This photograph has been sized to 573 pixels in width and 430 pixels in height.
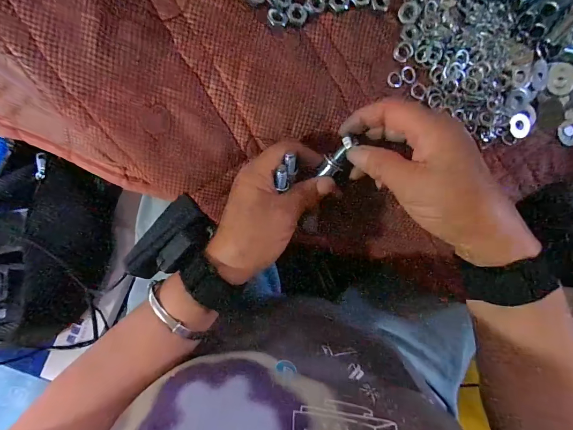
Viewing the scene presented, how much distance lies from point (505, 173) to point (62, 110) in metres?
0.374

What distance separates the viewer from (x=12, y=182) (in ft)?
1.359

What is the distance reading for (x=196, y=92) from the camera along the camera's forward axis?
25.0 centimetres

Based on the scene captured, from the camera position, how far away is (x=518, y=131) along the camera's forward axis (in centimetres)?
28.8

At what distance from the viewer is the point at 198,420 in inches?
7.35

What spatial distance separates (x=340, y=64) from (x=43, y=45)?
0.723ft

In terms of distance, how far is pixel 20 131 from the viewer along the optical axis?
0.307 m

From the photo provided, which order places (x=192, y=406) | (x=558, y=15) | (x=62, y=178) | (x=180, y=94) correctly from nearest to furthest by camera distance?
(x=192, y=406)
(x=180, y=94)
(x=558, y=15)
(x=62, y=178)

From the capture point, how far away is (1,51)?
21.2cm

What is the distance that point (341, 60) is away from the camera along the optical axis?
0.869 feet

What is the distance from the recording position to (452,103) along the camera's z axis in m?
0.273

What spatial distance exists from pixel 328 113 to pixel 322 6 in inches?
3.38

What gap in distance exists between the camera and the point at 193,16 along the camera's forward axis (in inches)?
9.42

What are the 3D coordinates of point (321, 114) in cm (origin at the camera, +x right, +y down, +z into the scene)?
(2.9, -8.6, 26.7)

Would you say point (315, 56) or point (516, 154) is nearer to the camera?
point (315, 56)

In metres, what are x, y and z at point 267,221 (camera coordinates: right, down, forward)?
(-0.014, 0.004, 0.229)

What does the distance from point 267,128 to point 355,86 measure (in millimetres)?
83

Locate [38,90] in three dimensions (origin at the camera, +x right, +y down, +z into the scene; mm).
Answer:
(-181, -91, 226)

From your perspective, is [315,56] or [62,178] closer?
[315,56]

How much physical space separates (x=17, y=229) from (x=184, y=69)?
0.340 m

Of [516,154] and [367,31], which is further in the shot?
[516,154]

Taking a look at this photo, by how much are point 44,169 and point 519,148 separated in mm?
553

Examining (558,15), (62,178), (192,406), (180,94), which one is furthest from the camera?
(62,178)
